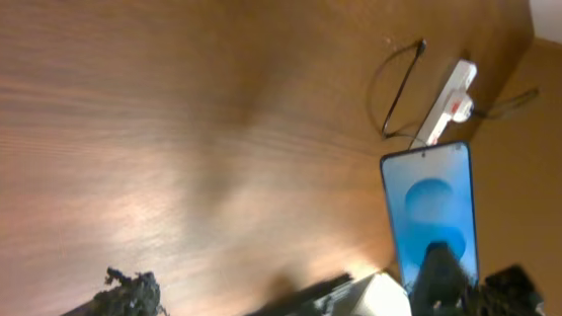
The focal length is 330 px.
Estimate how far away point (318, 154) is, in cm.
45.4
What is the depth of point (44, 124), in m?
0.215
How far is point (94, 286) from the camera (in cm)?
30.9
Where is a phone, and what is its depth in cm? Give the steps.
Position in the image: (425, 172)
Edges: (391, 224), (473, 211)
Size in pixels = √((473 - 391)² + (224 - 211)²) = 83 px
True size ≈ 8.0 cm
Depth = focal length × true size / size in pixels = 330 × 8.0 / 83 = 31.8 cm
